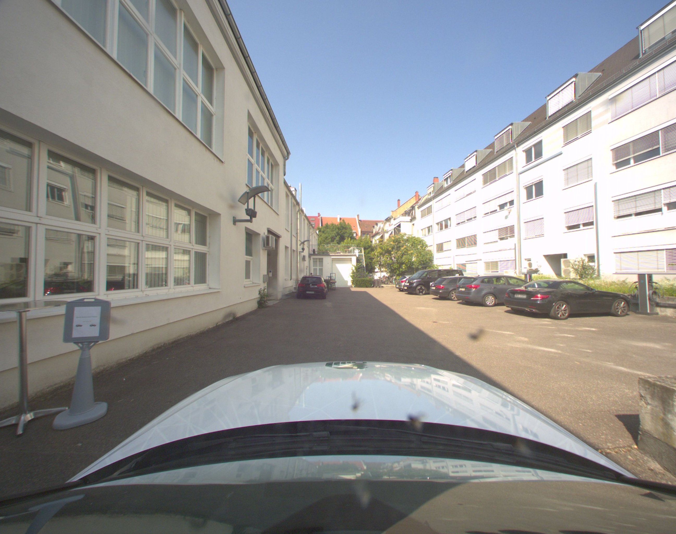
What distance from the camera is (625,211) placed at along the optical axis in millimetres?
14504

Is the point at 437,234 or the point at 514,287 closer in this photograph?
the point at 514,287

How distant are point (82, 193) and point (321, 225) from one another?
236ft

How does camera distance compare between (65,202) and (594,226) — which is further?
(594,226)

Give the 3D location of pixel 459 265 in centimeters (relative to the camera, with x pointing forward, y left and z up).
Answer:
(3247, -1496, 5)

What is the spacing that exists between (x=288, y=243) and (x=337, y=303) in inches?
313

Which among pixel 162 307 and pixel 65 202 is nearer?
pixel 162 307

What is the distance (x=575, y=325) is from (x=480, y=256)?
848 inches

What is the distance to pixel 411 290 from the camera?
1879 centimetres

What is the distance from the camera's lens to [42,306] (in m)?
3.20

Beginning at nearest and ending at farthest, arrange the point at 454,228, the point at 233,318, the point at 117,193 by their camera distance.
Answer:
the point at 117,193 < the point at 233,318 < the point at 454,228

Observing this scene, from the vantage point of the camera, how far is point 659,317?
817 cm

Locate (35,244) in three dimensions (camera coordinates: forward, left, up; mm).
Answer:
(3160, 3843, 253)

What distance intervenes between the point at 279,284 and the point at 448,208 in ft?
90.8

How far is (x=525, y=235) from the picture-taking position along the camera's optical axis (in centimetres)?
2131

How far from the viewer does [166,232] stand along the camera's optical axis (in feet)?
19.2

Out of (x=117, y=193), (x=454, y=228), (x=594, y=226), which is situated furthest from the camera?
(x=454, y=228)

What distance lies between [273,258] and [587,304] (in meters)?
13.4

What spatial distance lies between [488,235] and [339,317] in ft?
77.1

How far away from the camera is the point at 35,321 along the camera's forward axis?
2.89 metres

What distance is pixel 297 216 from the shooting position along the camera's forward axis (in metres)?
22.5

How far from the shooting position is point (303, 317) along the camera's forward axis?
8549 mm

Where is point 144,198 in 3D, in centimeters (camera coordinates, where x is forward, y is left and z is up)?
(489, 383, 129)
